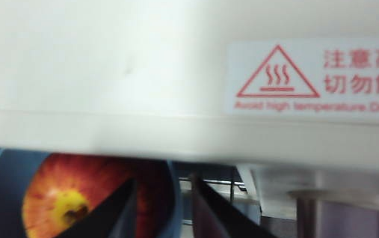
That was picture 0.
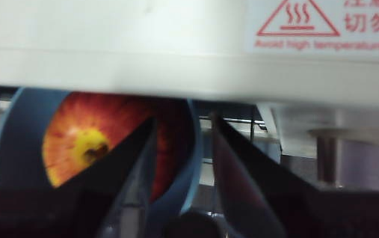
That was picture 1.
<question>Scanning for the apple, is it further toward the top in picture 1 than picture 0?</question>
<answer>yes</answer>
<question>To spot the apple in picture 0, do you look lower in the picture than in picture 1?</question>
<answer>yes</answer>
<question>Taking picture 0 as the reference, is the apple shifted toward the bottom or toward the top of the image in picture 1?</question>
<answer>toward the top</answer>
